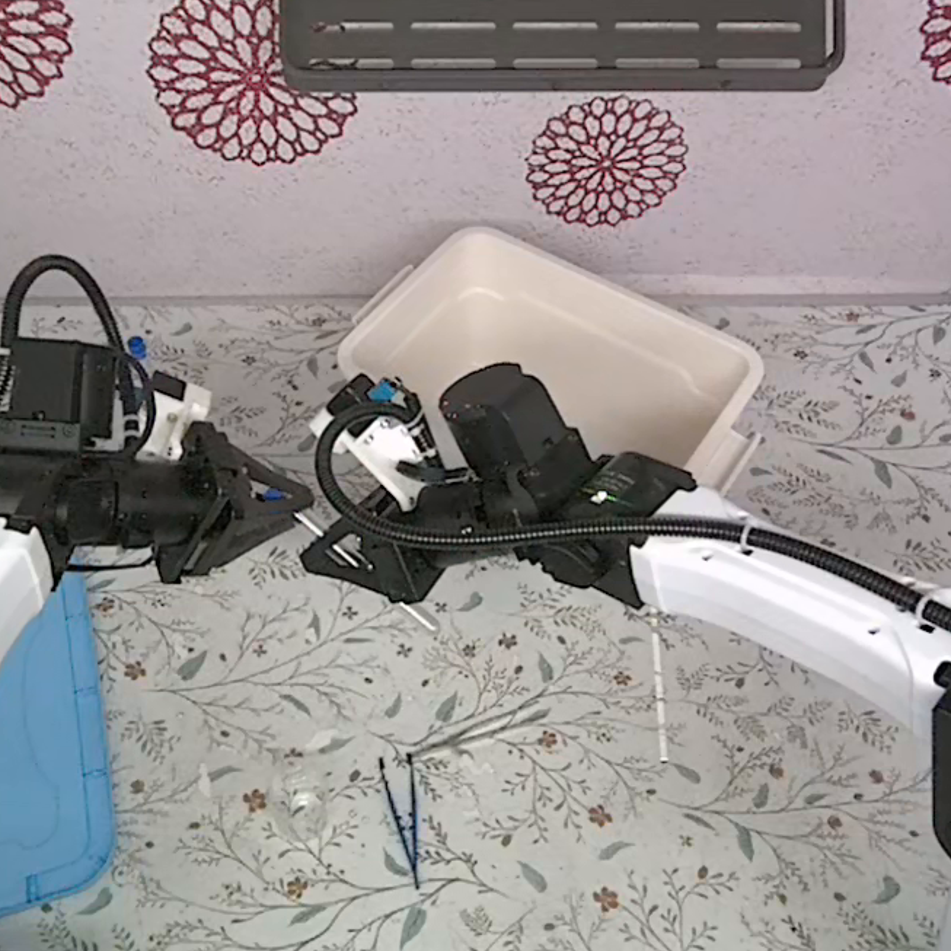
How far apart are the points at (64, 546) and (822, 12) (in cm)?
77.7
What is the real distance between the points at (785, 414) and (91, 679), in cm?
74.4
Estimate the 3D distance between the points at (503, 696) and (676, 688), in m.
0.15
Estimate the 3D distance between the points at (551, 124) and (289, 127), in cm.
26.9
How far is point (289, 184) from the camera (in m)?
1.16
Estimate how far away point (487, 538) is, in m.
0.70
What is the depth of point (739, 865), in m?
0.85
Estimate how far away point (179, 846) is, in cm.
85.9
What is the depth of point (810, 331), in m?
1.22
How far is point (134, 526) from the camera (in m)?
0.68
